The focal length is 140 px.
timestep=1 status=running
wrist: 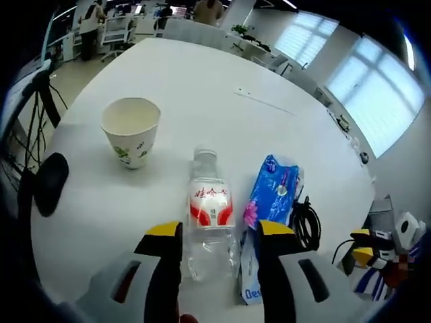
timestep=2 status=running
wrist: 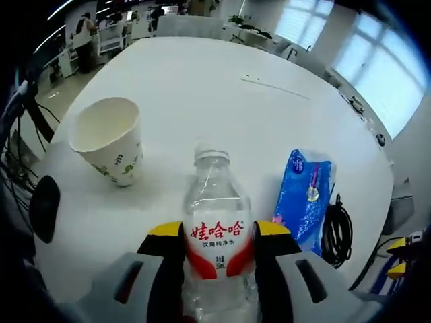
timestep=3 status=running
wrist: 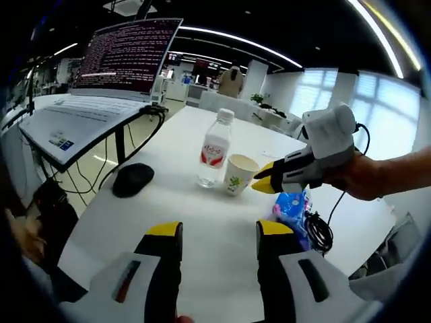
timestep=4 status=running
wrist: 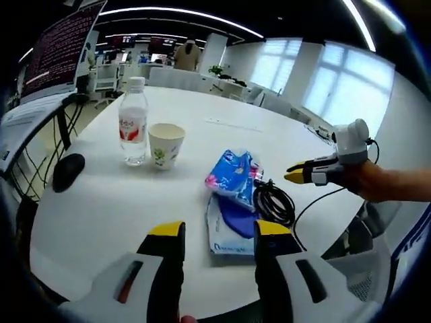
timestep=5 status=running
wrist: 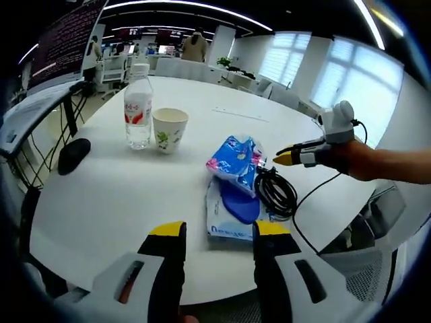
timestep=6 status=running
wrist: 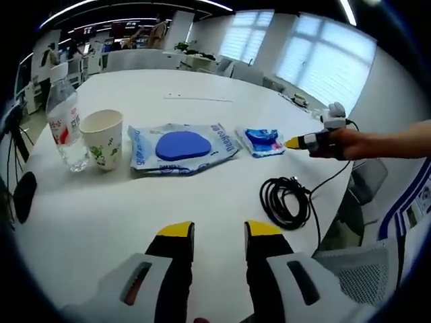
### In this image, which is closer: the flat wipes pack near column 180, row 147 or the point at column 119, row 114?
The point at column 119, row 114, it seems.

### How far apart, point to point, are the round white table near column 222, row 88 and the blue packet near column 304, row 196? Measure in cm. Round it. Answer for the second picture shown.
They're about 27 cm apart.

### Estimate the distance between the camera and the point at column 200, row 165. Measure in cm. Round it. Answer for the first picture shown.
That's 17 cm.

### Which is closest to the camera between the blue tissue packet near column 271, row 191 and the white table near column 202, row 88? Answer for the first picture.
The blue tissue packet is nearer.

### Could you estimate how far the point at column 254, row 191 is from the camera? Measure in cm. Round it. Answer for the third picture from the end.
Roughly 29 cm from the viewpoint.

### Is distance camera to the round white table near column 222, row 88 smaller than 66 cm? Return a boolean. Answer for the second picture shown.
true

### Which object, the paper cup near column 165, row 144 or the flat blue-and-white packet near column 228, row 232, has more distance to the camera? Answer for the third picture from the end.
I think the paper cup.

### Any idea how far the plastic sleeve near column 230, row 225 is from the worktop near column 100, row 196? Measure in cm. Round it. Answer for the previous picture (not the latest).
Approximately 21 cm.

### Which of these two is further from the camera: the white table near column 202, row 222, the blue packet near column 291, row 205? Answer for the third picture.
The blue packet is more distant.

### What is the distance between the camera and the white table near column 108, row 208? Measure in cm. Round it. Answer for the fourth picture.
Approximately 17 cm.

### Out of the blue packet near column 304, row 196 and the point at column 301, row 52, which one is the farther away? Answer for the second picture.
That's the point at column 301, row 52.

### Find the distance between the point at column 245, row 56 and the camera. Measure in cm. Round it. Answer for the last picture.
I'd estimate 283 cm.

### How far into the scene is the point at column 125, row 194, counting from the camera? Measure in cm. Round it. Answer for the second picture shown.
I'd say 13 cm.

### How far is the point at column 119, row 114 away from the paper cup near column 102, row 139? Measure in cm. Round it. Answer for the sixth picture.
Looks like 5 cm.

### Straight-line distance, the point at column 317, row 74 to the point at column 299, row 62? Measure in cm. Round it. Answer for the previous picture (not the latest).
Roughly 67 cm.

